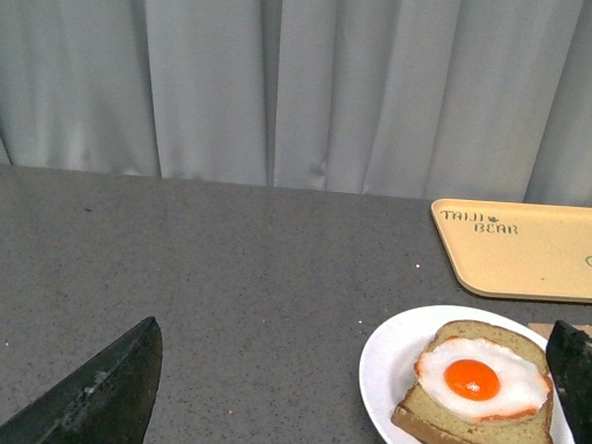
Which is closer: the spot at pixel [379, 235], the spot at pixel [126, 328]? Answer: spot at pixel [126, 328]
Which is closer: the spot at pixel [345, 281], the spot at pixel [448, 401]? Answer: spot at pixel [448, 401]
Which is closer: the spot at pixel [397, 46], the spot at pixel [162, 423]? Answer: spot at pixel [162, 423]
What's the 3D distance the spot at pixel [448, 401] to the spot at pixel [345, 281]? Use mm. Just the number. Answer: 222
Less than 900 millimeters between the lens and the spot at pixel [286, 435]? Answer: Yes.
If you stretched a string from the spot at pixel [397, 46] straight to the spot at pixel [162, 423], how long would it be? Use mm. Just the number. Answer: 535
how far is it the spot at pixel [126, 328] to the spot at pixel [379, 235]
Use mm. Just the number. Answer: 356
